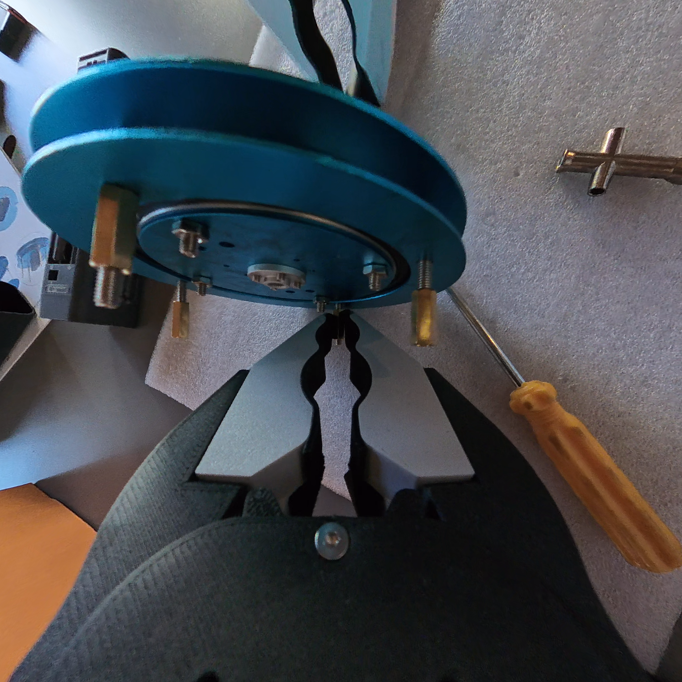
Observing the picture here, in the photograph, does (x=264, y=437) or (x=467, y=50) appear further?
(x=467, y=50)

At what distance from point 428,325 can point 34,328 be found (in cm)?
32.2

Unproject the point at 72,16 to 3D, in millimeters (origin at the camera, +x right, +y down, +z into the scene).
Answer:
(-239, -288, 255)

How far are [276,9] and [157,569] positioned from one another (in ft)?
0.63

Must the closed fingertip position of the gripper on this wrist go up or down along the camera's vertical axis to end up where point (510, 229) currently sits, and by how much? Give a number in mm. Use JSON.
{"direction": "up", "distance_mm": 37}

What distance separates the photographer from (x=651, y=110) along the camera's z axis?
0.388 feet

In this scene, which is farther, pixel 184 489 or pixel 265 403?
pixel 265 403

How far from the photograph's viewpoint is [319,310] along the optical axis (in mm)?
136

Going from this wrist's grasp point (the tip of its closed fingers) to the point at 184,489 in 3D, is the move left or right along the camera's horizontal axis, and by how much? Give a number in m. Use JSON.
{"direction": "left", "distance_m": 0.033}

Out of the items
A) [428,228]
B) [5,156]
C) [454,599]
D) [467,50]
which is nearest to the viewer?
[454,599]

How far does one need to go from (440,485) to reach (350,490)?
97 millimetres

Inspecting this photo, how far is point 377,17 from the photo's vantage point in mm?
114

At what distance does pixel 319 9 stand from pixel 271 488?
25.5cm

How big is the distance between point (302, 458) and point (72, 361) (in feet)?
0.82

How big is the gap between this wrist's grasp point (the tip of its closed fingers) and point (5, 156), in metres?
0.35

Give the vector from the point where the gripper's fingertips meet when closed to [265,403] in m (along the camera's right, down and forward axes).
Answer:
(-0.021, 0.032, -0.070)

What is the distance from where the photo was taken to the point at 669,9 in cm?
11.9

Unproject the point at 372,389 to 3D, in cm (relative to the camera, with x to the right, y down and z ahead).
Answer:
(0.9, 1.5, 8.7)

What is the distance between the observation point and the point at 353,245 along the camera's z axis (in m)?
0.07

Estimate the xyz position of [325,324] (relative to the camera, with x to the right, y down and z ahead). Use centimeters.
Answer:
(-0.7, -0.7, 12.1)

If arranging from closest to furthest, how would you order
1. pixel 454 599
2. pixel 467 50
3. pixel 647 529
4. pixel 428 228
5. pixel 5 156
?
pixel 454 599 → pixel 428 228 → pixel 647 529 → pixel 467 50 → pixel 5 156

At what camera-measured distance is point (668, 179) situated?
4.39 inches

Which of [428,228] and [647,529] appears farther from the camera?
[647,529]

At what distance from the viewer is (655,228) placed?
11.5cm

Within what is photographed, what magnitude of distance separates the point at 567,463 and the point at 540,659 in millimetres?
90

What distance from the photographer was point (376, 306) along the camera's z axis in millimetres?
142

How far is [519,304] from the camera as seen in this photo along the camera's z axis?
128 mm
